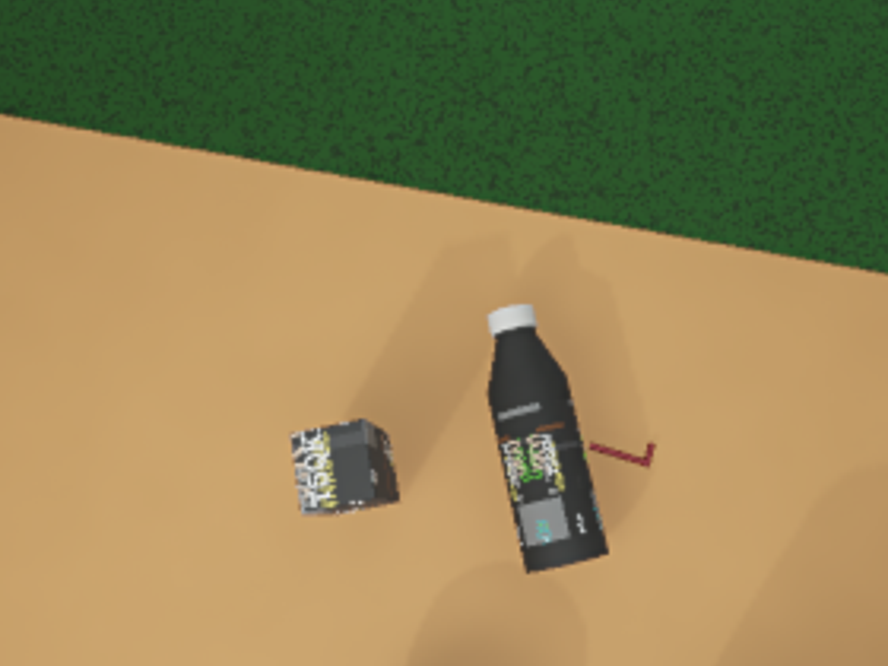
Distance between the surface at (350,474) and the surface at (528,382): 11.8 centimetres
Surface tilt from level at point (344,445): 0 degrees
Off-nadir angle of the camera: 13 degrees
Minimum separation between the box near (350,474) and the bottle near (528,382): 6.7 centimetres
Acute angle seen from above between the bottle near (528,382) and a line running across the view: 78 degrees
